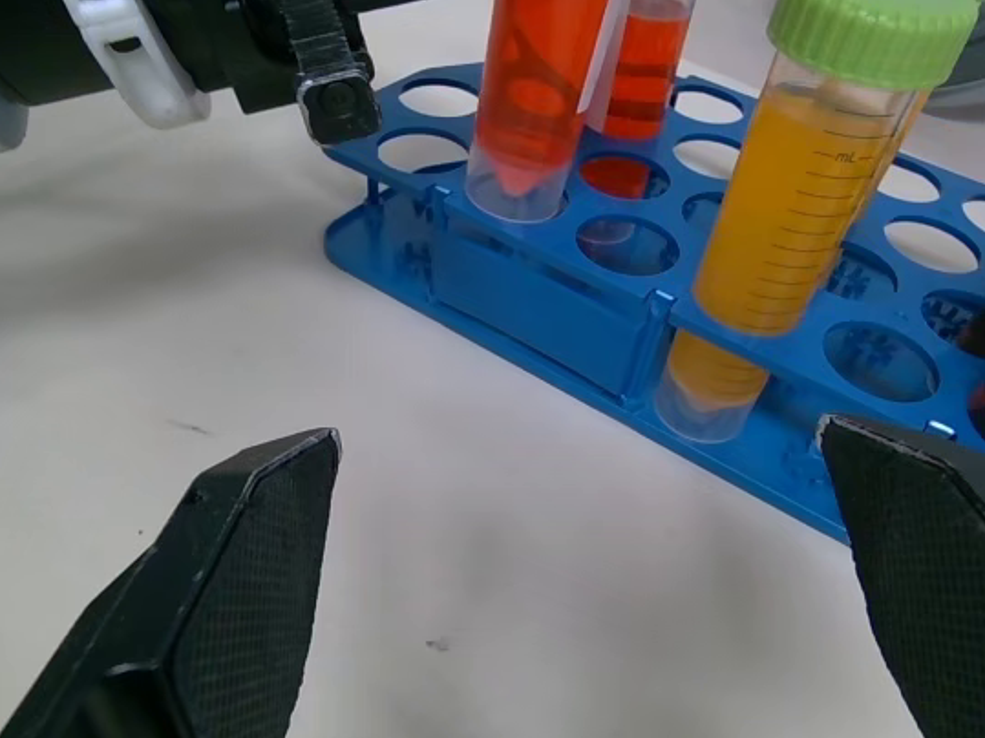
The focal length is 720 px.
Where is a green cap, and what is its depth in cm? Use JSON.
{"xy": [885, 30], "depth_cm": 12.6}
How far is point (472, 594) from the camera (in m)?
0.166
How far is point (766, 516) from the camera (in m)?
0.195
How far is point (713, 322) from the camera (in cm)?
18.1
